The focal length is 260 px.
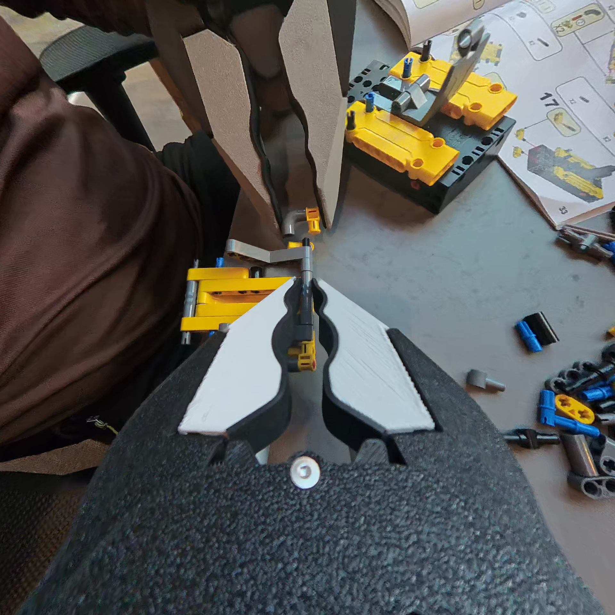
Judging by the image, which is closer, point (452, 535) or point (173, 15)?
point (452, 535)

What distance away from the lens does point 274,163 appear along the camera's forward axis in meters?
0.203

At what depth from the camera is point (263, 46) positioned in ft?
0.466

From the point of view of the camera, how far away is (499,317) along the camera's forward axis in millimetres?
140

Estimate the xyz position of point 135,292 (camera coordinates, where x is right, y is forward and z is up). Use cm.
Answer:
(-15.9, 23.8, 1.4)

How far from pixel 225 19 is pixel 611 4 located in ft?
0.825

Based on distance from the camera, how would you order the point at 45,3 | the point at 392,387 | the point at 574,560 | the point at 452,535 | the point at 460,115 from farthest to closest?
the point at 45,3 → the point at 460,115 → the point at 574,560 → the point at 392,387 → the point at 452,535

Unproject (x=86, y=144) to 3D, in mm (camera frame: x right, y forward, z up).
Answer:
(-188, 220, 139)

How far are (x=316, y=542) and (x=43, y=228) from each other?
0.836 ft

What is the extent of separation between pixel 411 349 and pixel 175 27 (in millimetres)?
177

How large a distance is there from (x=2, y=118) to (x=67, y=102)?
67 mm

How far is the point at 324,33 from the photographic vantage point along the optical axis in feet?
0.388

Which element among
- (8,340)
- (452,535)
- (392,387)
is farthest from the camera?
(8,340)

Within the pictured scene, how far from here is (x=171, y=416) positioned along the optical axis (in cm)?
6.6

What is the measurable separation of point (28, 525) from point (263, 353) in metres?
0.204

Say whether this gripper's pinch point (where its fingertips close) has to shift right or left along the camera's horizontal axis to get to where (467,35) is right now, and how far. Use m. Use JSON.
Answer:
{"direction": "right", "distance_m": 0.068}

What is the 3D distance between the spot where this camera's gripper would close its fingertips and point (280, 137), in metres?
0.138

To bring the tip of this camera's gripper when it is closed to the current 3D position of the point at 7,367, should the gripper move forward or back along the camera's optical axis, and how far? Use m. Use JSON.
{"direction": "forward", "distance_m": 0.020}

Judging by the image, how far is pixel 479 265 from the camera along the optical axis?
0.150 meters

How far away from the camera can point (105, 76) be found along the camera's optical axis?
35.1 centimetres

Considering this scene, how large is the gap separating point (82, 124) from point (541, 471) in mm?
398

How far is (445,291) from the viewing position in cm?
15.0

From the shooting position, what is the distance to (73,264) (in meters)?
0.196

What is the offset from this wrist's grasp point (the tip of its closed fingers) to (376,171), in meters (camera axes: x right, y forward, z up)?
(0.047, 0.022, 0.078)

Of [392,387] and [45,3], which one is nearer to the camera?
[392,387]

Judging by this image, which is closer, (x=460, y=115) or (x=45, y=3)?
(x=460, y=115)

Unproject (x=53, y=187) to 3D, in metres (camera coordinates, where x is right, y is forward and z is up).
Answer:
(-0.189, 0.192, 0.090)
